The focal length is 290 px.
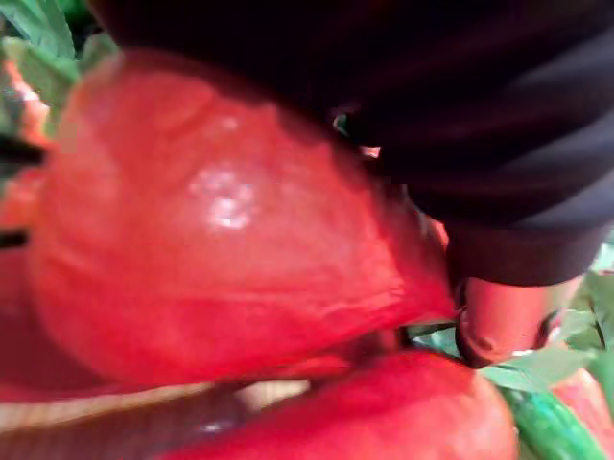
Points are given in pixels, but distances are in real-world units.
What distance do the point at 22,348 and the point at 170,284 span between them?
0.05m

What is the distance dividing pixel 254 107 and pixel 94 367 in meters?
0.08

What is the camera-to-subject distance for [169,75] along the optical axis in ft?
0.23

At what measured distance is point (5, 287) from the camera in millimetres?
75

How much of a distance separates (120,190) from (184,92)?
0.03m

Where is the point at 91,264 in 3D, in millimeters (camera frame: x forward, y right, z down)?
(71, -55, 6)

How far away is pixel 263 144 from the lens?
0.246 feet

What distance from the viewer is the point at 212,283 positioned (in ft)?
0.24

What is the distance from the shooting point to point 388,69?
74 mm

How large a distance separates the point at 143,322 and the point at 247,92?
6.4 centimetres

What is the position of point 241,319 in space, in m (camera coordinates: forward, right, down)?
(0.079, -0.020, 0.022)

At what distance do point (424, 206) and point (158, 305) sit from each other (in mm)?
69

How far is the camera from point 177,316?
75 millimetres

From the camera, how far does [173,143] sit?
0.229 feet

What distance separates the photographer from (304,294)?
0.08 meters

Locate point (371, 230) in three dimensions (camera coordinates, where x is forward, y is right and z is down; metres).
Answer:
(0.075, 0.015, -0.002)

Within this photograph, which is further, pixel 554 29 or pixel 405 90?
pixel 405 90

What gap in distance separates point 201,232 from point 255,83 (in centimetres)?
4.0

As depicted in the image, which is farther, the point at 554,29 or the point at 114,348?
the point at 114,348

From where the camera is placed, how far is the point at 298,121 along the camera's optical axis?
0.255 ft
